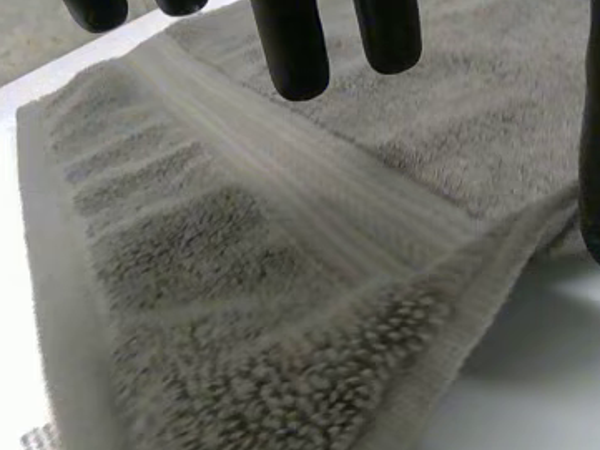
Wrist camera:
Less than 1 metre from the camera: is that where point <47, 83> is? yes
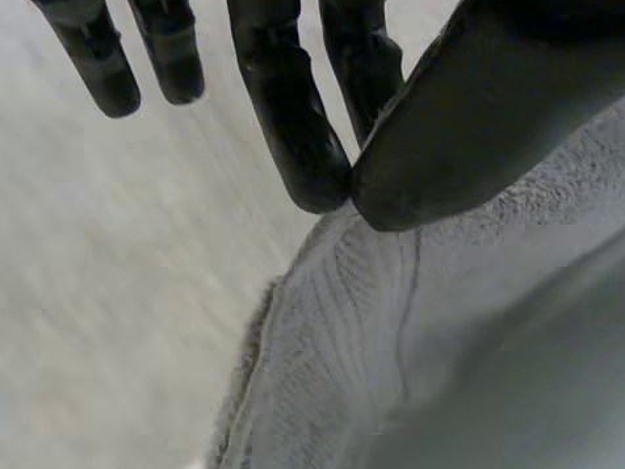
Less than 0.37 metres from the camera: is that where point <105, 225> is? no
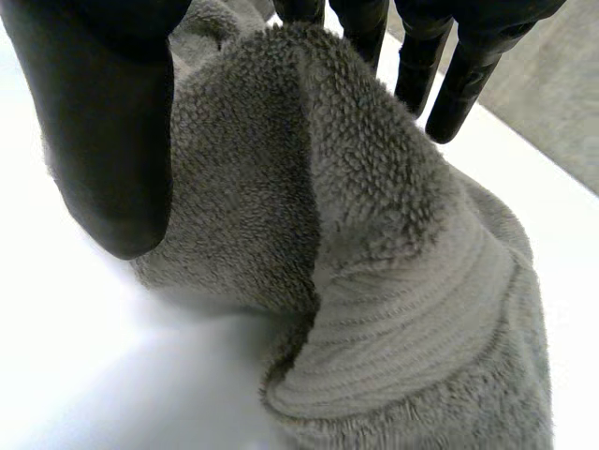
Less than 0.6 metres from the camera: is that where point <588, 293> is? yes
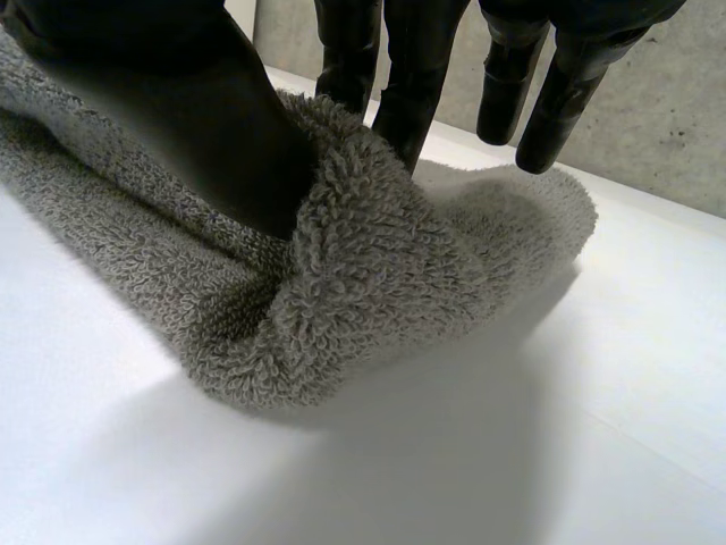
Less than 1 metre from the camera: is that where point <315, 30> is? yes
